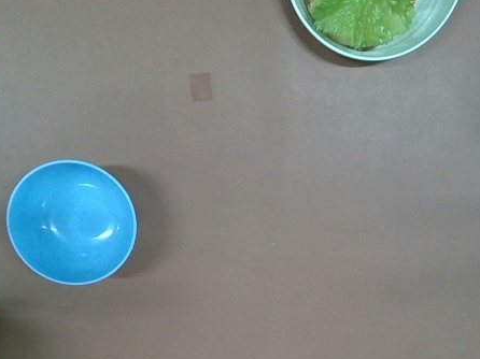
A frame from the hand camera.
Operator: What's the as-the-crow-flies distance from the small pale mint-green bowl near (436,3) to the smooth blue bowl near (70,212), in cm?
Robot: about 47 cm
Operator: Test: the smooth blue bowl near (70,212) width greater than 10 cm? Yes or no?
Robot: yes
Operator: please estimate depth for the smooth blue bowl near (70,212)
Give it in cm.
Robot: about 48 cm
